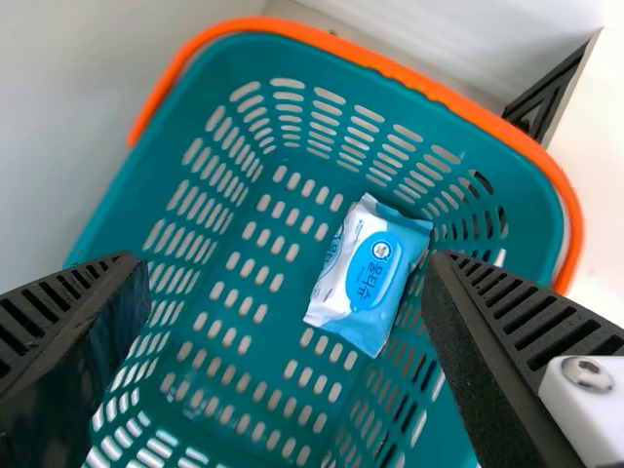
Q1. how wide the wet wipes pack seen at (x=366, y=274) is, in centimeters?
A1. about 8 cm

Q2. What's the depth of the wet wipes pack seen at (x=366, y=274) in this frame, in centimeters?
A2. about 37 cm

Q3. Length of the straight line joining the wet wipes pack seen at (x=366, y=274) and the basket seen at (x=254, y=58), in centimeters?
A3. about 21 cm

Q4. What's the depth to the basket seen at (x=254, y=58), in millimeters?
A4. about 259 mm

